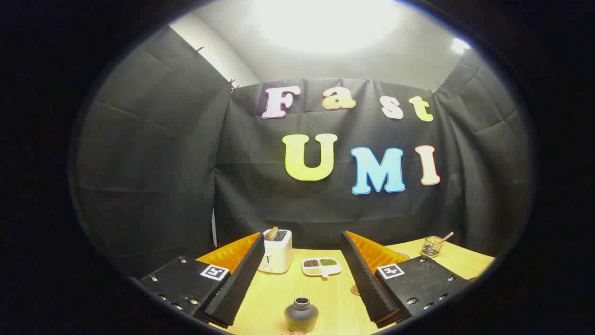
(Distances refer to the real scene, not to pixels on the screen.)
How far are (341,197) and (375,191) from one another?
7.59 inches

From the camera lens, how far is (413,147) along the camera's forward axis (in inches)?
30.57

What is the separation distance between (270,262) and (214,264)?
442 mm

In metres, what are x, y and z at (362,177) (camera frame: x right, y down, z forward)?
(0.341, 0.057, 0.770)

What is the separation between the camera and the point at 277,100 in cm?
97.7

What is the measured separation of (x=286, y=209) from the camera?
0.78 metres

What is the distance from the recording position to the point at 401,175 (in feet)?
2.45

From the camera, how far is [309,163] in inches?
32.41

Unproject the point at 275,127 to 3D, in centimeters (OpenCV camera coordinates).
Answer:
(-13.2, -27.9, 91.0)

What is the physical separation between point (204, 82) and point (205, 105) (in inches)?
8.34

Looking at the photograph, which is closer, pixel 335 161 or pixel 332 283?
pixel 332 283

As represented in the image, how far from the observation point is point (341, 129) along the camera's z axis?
2.809 ft

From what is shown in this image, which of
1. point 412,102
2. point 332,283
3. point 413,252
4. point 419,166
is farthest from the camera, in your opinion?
point 412,102

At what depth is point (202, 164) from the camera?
78.9 centimetres

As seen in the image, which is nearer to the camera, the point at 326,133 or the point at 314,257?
the point at 314,257

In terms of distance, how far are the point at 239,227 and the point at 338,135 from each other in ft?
2.73

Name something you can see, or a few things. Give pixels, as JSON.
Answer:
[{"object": "wooden table", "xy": [289, 290]}, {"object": "coaster", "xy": [355, 290]}]

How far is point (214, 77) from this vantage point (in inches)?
32.28
